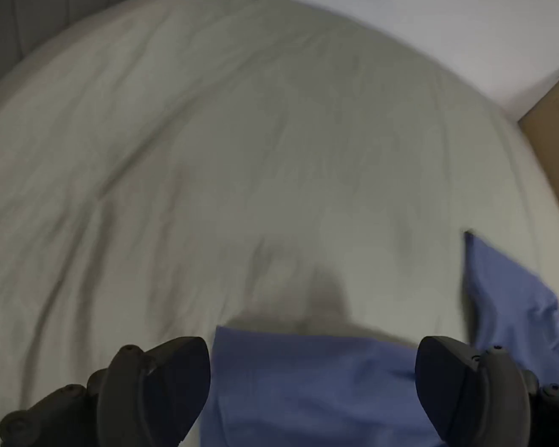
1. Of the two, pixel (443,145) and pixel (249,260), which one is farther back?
pixel (443,145)
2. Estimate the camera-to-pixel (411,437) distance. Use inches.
4.1 in
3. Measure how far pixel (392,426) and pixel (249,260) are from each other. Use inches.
5.7 in
